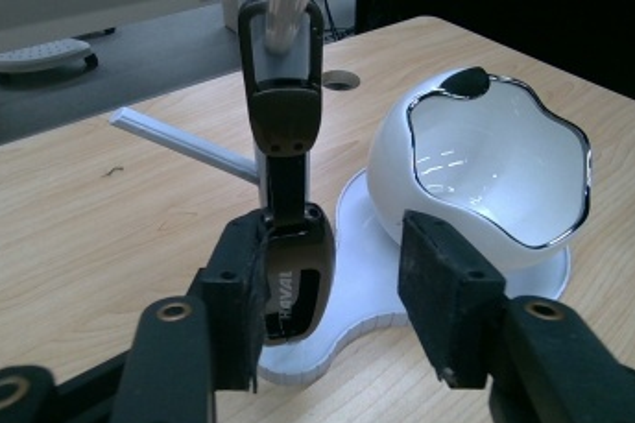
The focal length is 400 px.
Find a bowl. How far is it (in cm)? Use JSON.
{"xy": [479, 159], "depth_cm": 29.4}
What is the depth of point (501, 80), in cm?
26.1
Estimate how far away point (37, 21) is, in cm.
111.1
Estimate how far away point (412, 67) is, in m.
0.491
